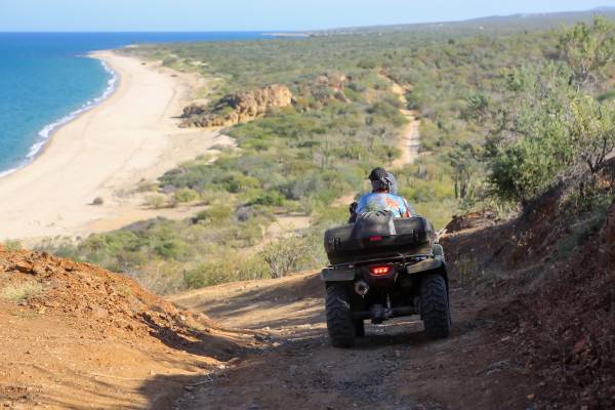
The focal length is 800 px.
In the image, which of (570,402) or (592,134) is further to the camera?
(592,134)

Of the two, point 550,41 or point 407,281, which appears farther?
point 550,41

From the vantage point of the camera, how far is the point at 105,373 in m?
7.13

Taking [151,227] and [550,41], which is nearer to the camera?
[151,227]

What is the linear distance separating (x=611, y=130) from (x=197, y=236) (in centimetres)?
1611

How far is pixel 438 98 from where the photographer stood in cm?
5688

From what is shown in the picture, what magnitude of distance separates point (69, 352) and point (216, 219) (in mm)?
20790

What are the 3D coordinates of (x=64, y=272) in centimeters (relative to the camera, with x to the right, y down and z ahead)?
(-306, 85, 1005)

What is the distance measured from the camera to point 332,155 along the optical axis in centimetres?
4097

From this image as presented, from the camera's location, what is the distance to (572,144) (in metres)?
13.4

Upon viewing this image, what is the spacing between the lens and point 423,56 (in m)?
78.9

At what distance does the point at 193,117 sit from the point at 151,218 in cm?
3025

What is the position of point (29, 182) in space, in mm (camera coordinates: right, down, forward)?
(-13216, -1047, 37938)

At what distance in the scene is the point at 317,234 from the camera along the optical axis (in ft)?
75.1

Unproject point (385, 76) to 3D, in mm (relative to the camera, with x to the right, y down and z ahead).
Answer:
(6994, -11473, 71250)

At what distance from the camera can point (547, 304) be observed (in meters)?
7.06

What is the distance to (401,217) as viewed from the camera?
25.8 ft

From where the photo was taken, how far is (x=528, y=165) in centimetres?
1384

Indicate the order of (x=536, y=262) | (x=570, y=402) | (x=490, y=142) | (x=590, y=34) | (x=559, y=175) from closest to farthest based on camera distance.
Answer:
1. (x=570, y=402)
2. (x=536, y=262)
3. (x=559, y=175)
4. (x=490, y=142)
5. (x=590, y=34)

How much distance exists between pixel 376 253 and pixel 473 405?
7.72ft

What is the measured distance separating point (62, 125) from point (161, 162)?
18076 mm

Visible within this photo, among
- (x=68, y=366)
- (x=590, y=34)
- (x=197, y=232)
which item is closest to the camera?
(x=68, y=366)

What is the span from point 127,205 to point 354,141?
1569 cm
